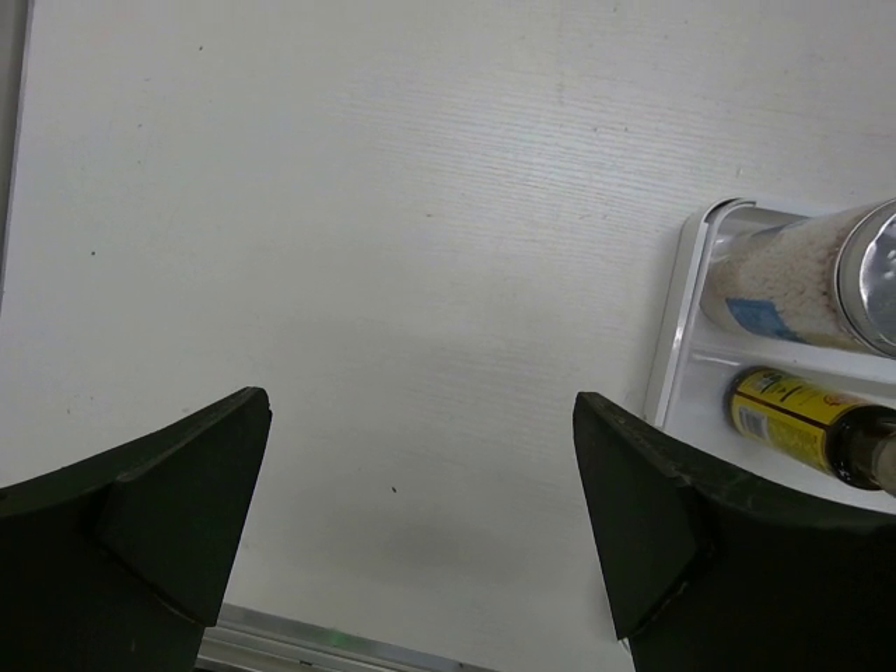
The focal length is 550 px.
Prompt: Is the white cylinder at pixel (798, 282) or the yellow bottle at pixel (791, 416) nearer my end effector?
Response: The white cylinder is closer.

